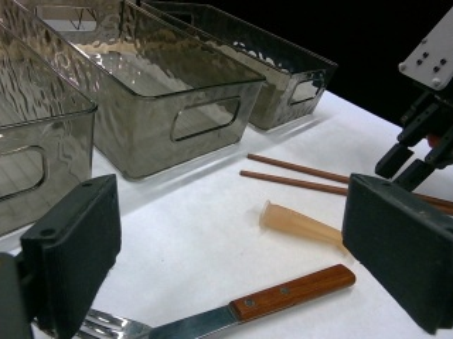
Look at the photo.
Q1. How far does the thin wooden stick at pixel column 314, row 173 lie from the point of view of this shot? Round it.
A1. 33 centimeters

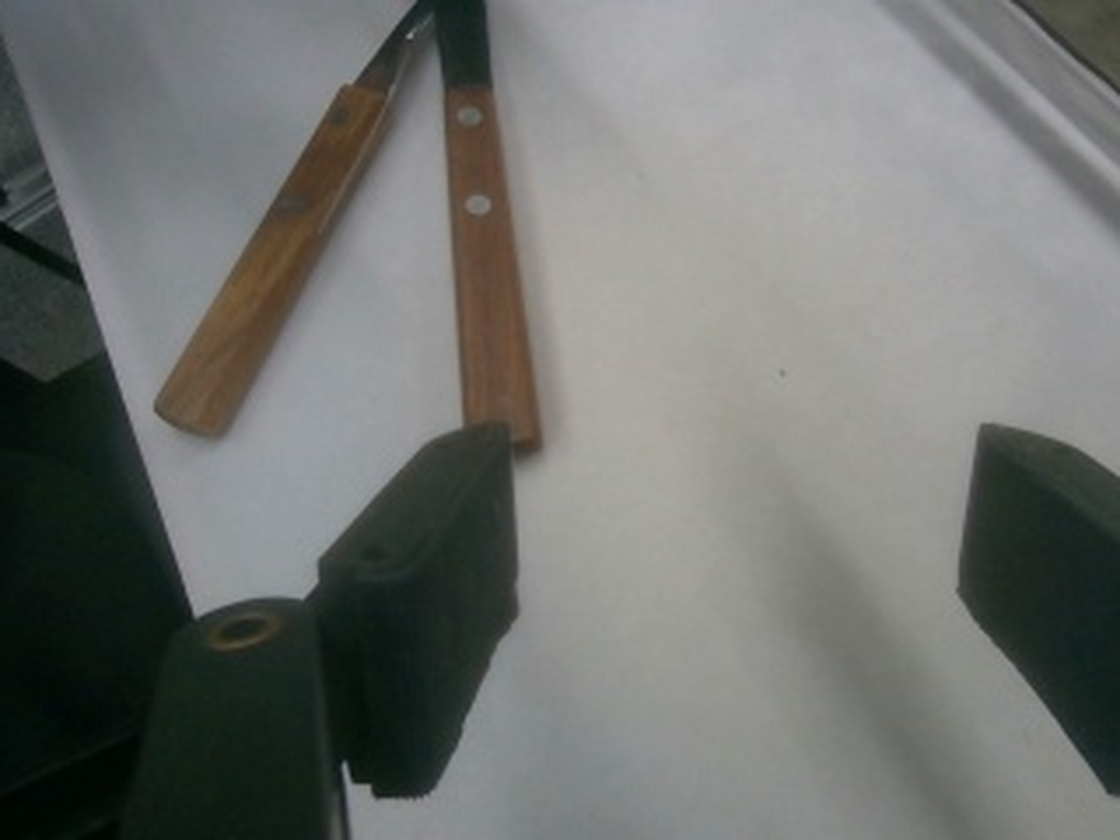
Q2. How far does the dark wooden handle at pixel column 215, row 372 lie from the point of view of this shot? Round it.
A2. 18 centimeters

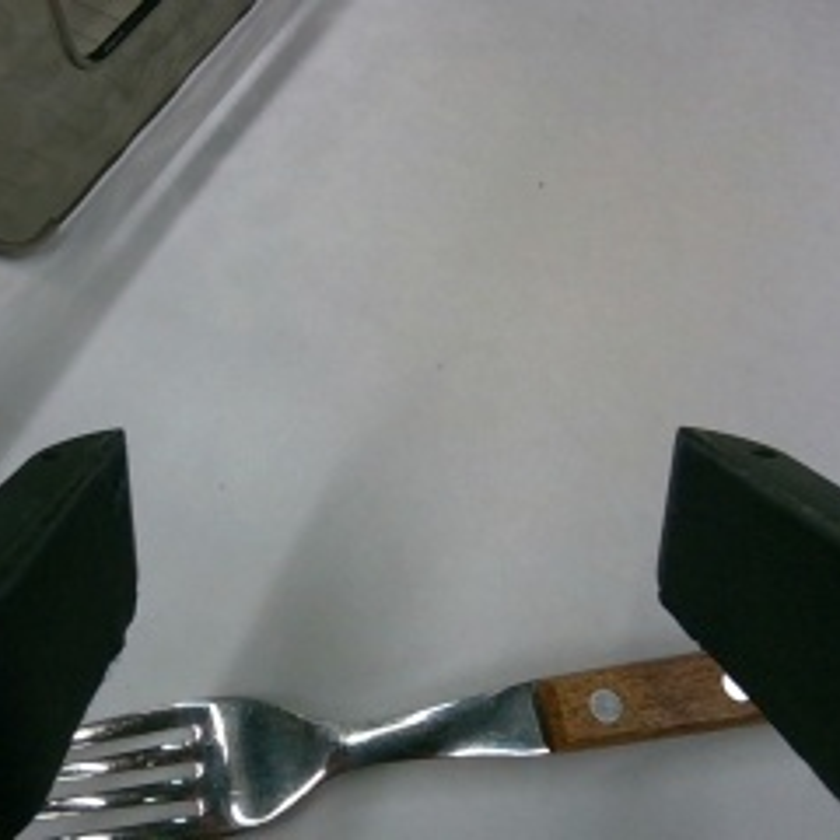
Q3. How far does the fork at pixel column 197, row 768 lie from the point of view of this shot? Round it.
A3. 14 centimeters

